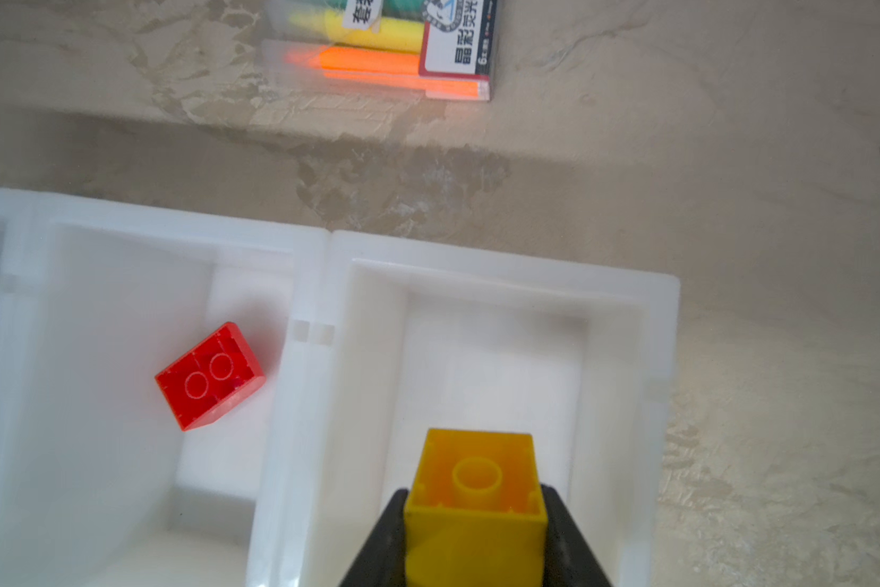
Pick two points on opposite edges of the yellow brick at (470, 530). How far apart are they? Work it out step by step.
True span ≈ 2.9 cm
Opposite edges: (405, 530), (546, 530)
Apparent span = 546 - 405 = 141 px
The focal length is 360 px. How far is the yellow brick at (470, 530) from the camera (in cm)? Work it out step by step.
Distance = focal length · true span / apparent span = 360 · 2.9 / 141 = 7.4 cm
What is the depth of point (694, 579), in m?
0.181
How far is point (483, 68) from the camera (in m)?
0.194
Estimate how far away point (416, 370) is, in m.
0.195
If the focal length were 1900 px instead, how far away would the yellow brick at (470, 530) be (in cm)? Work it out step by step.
Distance = focal length · true span / apparent span = 1900 · 2.9 / 141 = 39.1 cm
